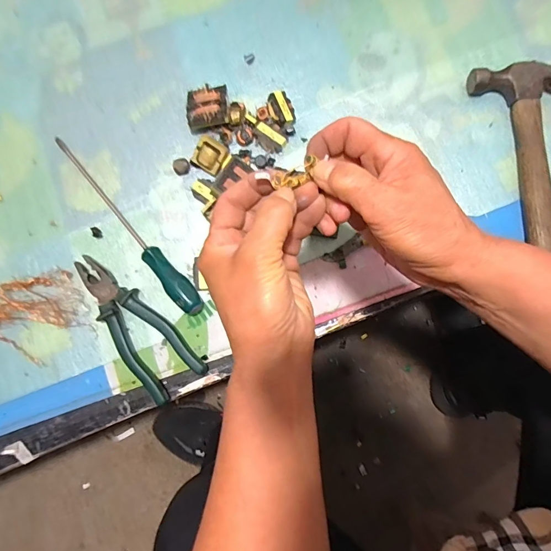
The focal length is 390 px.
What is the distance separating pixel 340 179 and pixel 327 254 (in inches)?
9.56

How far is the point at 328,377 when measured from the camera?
0.742 meters

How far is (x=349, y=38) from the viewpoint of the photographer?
49.8 centimetres

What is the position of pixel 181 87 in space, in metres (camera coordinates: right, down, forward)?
(-0.122, -0.243, 0.505)

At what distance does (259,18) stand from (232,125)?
15.3 centimetres

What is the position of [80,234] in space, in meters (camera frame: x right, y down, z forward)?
(-0.243, -0.051, 0.487)

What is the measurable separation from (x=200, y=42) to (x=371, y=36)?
0.221 metres

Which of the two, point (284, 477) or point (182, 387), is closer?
point (284, 477)

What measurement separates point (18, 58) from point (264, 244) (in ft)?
1.715

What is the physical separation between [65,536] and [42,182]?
2.123ft

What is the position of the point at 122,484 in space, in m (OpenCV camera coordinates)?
(-0.288, 0.393, 0.733)

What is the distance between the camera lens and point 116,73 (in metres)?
0.512

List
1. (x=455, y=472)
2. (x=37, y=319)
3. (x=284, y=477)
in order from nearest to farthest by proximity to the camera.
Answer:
1. (x=284, y=477)
2. (x=37, y=319)
3. (x=455, y=472)

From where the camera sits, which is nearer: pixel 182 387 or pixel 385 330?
pixel 182 387

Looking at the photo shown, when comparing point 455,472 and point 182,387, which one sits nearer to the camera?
point 182,387

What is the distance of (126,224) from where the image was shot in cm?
48.6

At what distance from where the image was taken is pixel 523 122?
453 mm

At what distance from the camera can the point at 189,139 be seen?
495 mm

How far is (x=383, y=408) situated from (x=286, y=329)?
0.564 m

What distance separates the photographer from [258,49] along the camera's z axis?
19.85 inches

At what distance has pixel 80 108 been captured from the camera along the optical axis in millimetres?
510

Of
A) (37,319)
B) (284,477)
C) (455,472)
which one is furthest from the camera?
(455,472)

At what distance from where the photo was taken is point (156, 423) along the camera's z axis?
70.7 cm
